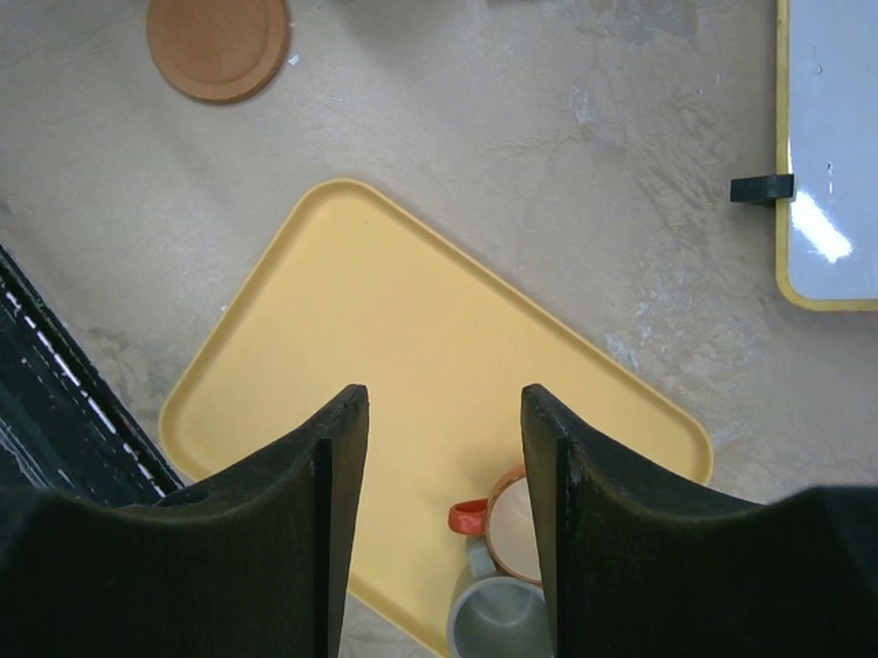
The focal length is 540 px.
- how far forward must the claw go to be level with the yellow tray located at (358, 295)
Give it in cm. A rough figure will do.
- Around 15 cm to go.
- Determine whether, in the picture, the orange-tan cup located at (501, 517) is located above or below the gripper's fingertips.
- The orange-tan cup located at (501, 517) appears below the gripper's fingertips in the picture.
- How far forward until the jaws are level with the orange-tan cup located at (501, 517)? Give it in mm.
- 26 mm forward.
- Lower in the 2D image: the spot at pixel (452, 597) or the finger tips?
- The spot at pixel (452, 597) is lower in the 2D image.
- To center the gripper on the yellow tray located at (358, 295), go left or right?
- It's left for the yellow tray located at (358, 295).
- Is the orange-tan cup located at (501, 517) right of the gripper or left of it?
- Right, no doubt.
